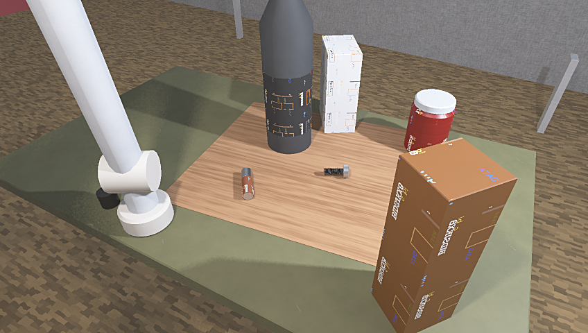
Q1. Is the camera more than 0.22 m away from the box at <436, 231>? Answer in JSON.
A1. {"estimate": true}

Q2. Between the cap at <107, 199> and the jar at <429, 119>, what's the distance in m? Answer in JSON.
A2. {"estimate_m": 0.548}

Q3. Give me the depth of the bolt at <338, 171>. Report lengths in m. Answer in JSON.
A3. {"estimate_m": 0.635}

Q4. Tell me the distance from the viewpoint to the jar at <429, 119>. Report lengths in m. Answer in JSON.
A4. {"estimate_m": 0.629}

Q5. Does the gap between the lens and the spot at pixel <568, 180> exceed 4 m? Answer in JSON.
A5. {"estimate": false}

